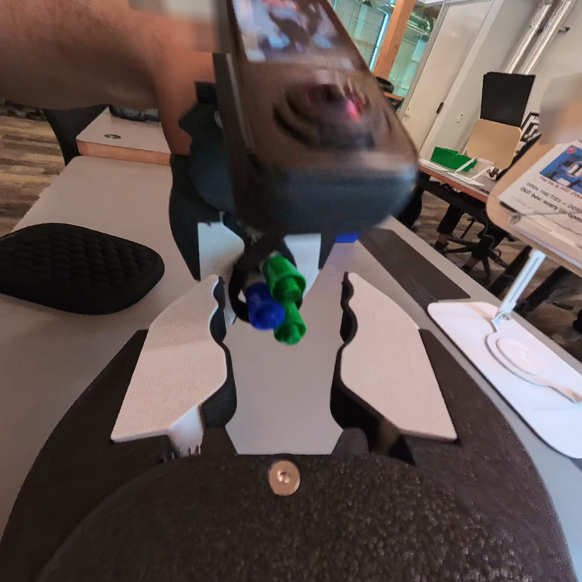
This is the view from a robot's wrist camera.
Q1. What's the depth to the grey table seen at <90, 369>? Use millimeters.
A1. 225 millimeters

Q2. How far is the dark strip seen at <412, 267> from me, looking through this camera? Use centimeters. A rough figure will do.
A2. 52 centimeters

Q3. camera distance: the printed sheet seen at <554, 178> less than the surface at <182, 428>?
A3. No

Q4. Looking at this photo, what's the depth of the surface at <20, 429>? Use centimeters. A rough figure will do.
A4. 18 centimeters

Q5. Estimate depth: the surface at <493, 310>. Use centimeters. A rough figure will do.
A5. 45 centimeters

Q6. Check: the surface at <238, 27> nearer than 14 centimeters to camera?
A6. Yes

